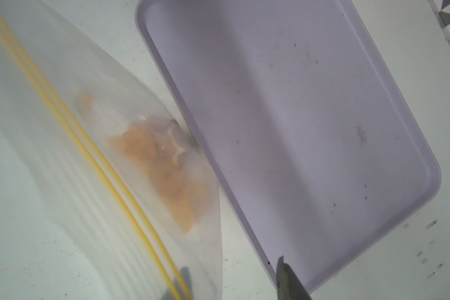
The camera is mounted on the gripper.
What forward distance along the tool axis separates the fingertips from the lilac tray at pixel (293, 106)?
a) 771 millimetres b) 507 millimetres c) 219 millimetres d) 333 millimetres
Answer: c)
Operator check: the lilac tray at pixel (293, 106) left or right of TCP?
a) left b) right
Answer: b)
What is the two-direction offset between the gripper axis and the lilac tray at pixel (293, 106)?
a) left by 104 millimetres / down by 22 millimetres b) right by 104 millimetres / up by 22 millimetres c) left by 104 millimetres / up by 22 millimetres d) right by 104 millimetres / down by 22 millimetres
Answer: b)
